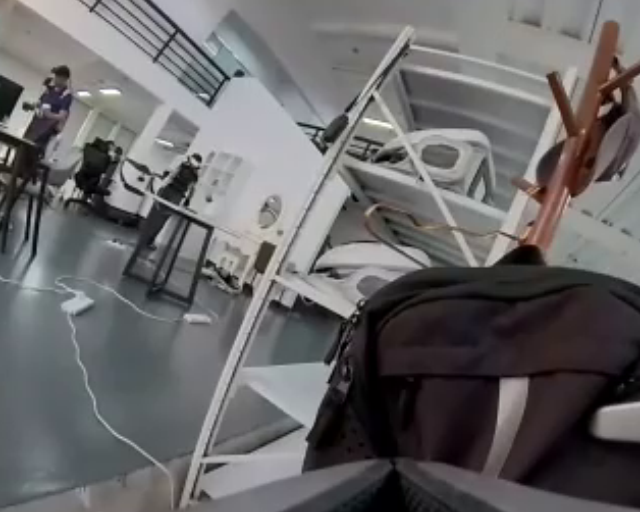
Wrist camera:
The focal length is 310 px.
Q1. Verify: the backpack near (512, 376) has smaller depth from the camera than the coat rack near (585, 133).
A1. Yes

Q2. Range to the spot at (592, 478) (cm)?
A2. Approximately 12.0 cm.

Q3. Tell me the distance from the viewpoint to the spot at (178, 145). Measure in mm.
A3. About 6077 mm.

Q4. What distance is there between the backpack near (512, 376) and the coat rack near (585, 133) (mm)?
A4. 373 mm

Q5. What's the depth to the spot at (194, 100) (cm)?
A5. It's roughly 606.5 cm from the lens.

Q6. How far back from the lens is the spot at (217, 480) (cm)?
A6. 102.2 cm from the camera.

